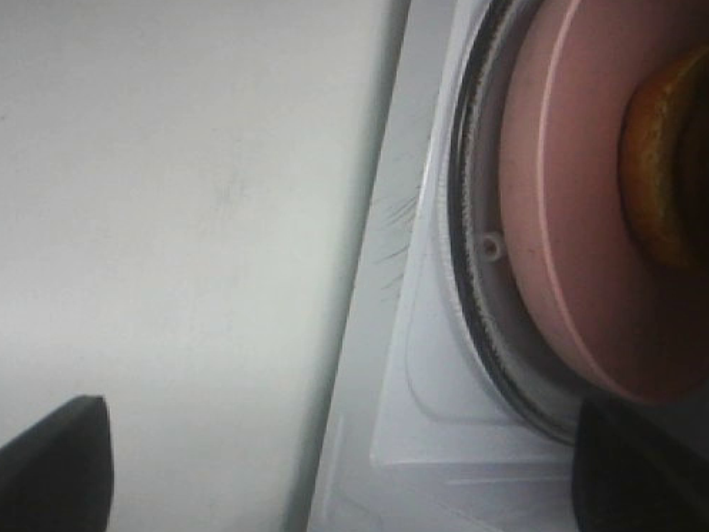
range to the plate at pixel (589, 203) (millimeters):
320
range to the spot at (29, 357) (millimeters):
228
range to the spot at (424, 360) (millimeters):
275
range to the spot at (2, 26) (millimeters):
214
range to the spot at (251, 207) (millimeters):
274
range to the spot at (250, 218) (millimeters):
274
